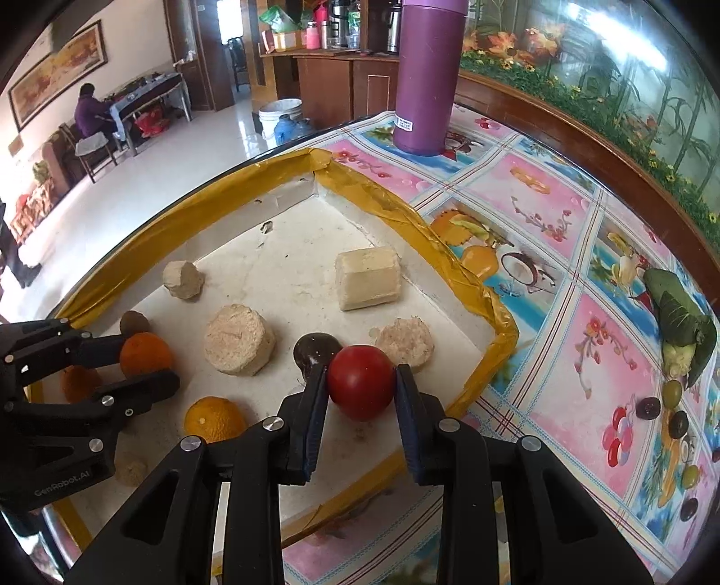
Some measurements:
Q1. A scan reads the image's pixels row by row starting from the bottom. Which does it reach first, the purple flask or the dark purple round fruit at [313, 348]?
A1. The dark purple round fruit

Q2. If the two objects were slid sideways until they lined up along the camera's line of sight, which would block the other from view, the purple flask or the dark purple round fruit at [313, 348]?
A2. The dark purple round fruit

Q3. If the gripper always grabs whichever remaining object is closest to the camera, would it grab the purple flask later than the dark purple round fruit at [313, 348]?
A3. Yes

